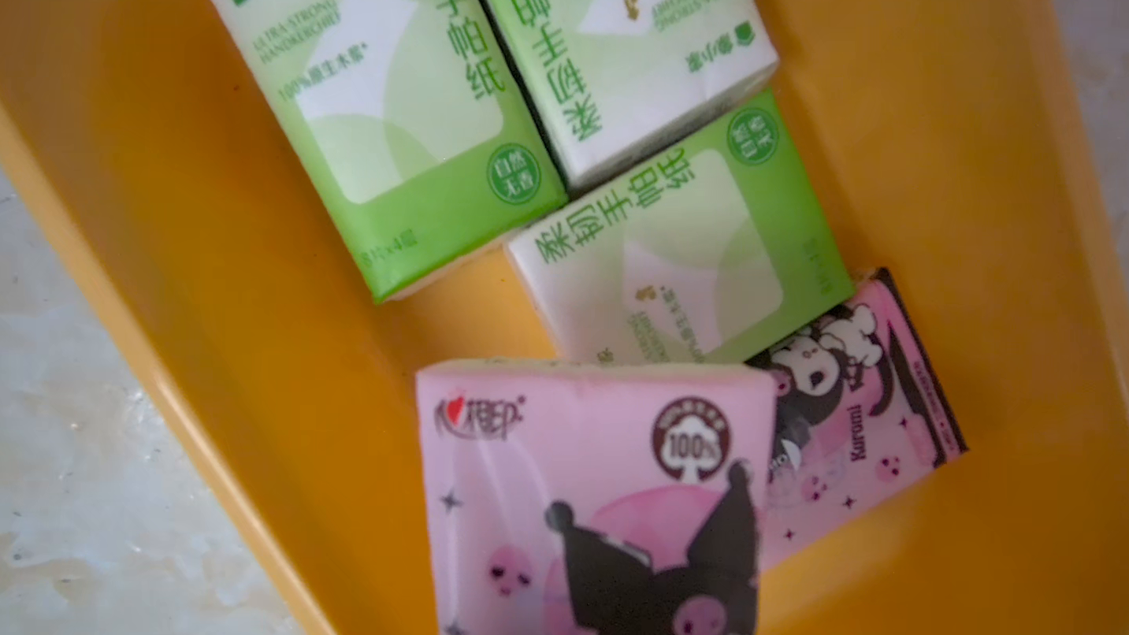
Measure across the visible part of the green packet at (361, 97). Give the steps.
Actual size ≈ 5.0 cm
Edge pixels: (288, 138), (491, 27)
Apparent size = √((491 − 288)² + (138 − 27)²) = 231 px
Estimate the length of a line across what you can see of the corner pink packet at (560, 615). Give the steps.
Actual size ≈ 4.5 cm
Edge pixels: (437, 612), (756, 620)
Apparent size = √((756 − 437)² + (620 − 612)²) = 319 px
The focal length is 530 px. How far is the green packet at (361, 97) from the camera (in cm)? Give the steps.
Depth = focal length × actual size / apparent size = 530 × 5.0 / 231 = 11.5 cm
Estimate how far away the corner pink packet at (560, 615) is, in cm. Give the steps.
Depth = focal length × actual size / apparent size = 530 × 4.5 / 319 = 7.5 cm
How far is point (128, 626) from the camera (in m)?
0.167
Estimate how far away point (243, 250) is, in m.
0.117
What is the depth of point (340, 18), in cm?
11.3
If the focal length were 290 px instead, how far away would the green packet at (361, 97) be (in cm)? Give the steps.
Depth = focal length × actual size / apparent size = 290 × 5.0 / 231 = 6.3 cm
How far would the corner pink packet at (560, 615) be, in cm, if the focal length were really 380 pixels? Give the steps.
Depth = focal length × actual size / apparent size = 380 × 4.5 / 319 = 5.4 cm
